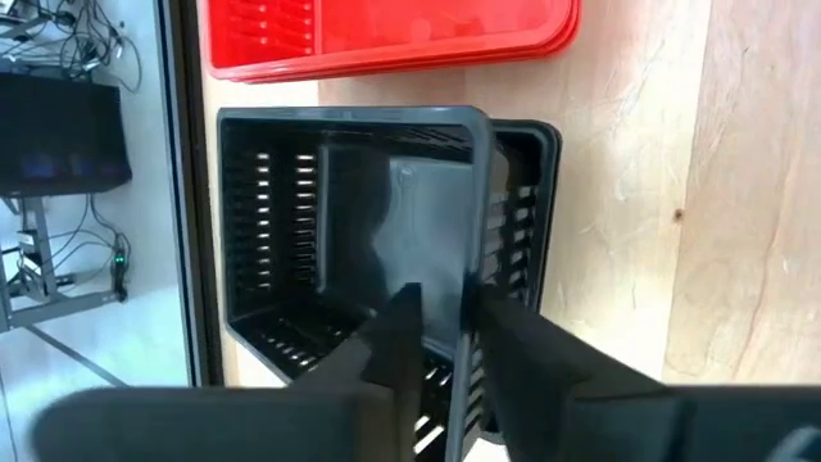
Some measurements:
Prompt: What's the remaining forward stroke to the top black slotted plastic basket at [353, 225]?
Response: The top black slotted plastic basket at [353, 225] lies ahead of the gripper tips, along the gripper axis, by 11.3cm.

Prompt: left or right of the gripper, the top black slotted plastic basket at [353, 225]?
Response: The side of the gripper that the top black slotted plastic basket at [353, 225] is on is the left.

